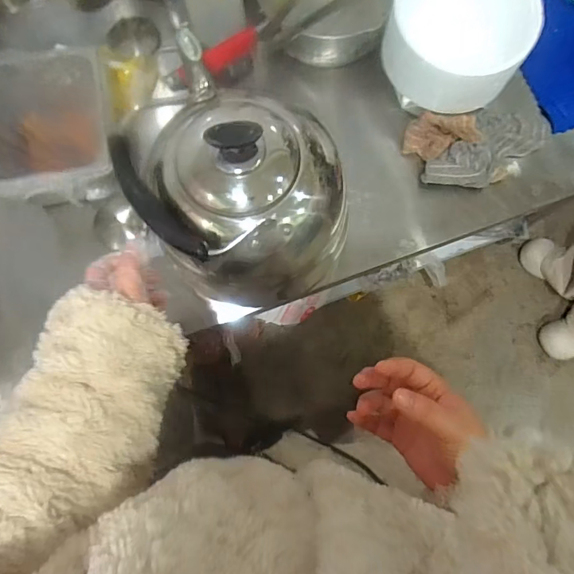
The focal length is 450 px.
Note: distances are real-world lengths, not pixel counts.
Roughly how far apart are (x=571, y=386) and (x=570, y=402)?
5.0cm

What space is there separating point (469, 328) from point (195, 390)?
2.741 ft

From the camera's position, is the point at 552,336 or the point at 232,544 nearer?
the point at 232,544

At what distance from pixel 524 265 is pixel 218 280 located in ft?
3.80

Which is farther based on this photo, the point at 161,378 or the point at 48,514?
the point at 161,378

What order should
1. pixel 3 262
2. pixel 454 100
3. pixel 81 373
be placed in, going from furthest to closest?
pixel 3 262, pixel 454 100, pixel 81 373

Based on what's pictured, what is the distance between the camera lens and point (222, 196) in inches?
19.23

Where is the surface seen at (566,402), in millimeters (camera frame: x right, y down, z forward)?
(852, 355, 1334)

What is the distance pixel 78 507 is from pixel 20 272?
1.972 feet

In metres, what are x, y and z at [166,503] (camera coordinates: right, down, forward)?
(-0.064, 0.115, 0.240)

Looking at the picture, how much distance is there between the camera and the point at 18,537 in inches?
11.31

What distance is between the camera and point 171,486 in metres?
0.26

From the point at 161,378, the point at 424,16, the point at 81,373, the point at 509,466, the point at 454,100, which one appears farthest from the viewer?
the point at 454,100

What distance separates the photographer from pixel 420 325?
1.37 meters

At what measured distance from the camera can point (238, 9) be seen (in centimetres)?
56.8

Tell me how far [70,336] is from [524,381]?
1371 mm

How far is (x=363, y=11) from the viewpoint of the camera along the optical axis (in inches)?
26.90

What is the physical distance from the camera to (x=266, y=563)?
20.1 centimetres

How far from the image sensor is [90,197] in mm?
566

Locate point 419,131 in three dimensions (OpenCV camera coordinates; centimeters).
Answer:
(17.9, -20.9, 61.2)

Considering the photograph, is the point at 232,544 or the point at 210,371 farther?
the point at 210,371

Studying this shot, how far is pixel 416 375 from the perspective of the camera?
35.1cm

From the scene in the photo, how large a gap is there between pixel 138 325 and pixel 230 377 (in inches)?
38.36
